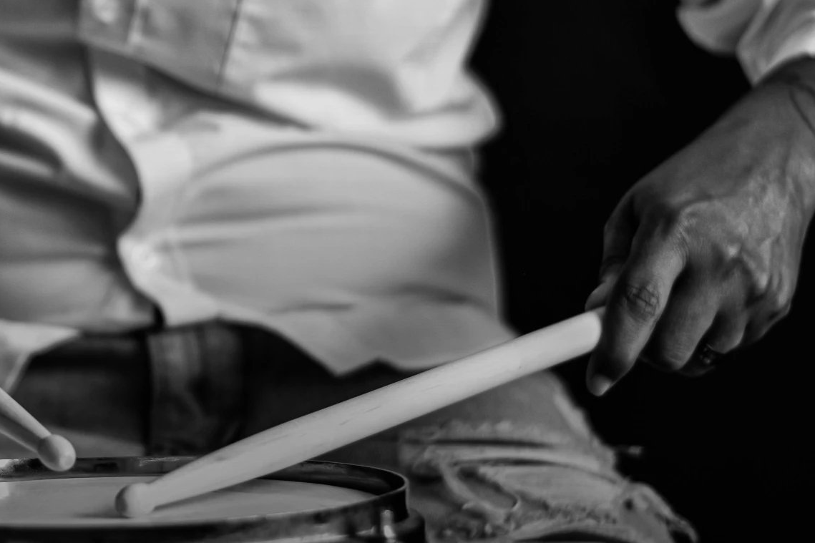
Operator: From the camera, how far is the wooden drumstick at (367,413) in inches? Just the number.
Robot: 46.8
